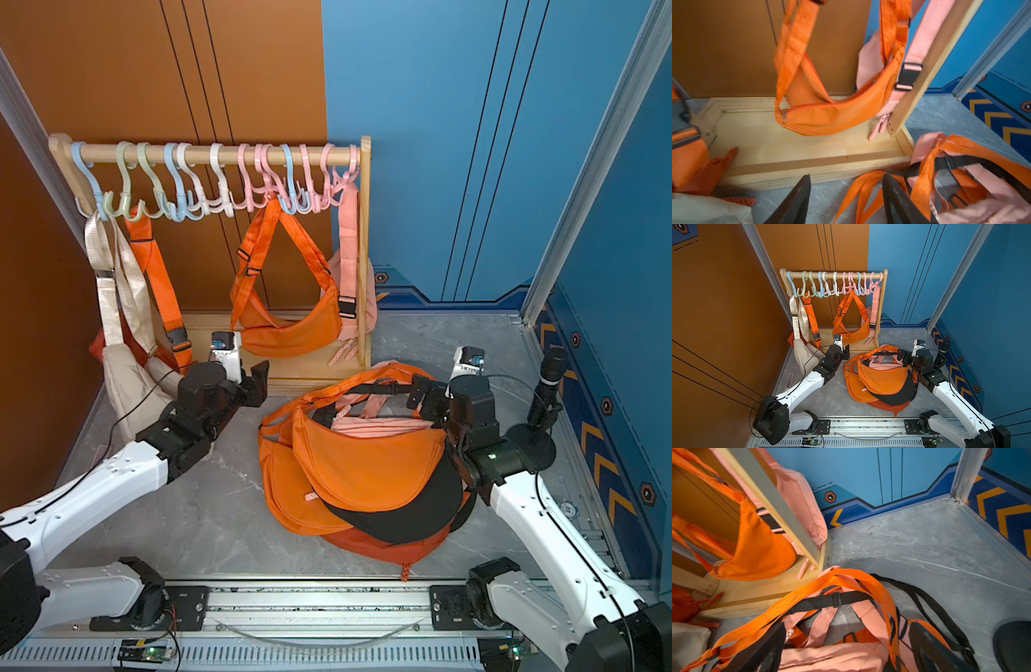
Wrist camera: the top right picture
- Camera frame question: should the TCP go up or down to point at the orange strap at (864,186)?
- Down
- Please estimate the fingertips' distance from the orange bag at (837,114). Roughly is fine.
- 19 cm
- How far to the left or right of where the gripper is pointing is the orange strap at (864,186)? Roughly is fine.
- Right by 4 cm
